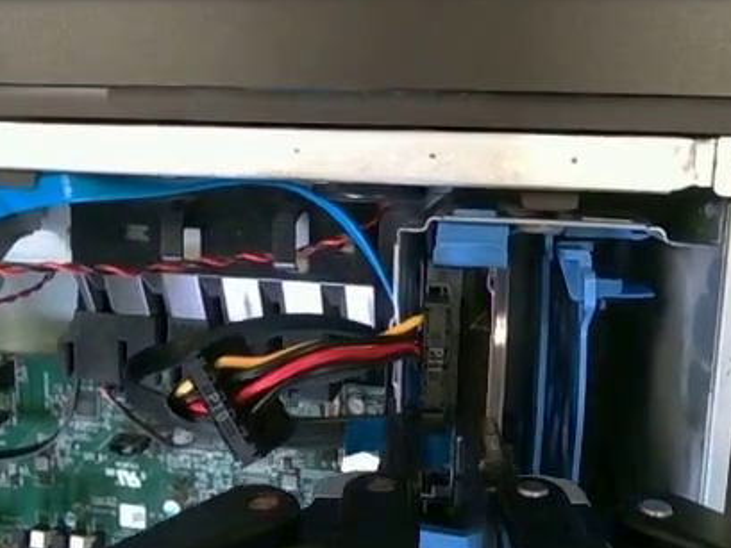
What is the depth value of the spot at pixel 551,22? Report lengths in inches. about 5.2 in
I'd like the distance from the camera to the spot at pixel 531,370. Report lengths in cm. about 20.0 cm
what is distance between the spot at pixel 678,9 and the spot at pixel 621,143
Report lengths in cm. about 2.7 cm
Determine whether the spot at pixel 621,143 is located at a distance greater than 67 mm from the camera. yes
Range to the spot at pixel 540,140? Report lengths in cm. about 13.7 cm
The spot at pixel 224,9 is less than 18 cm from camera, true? yes
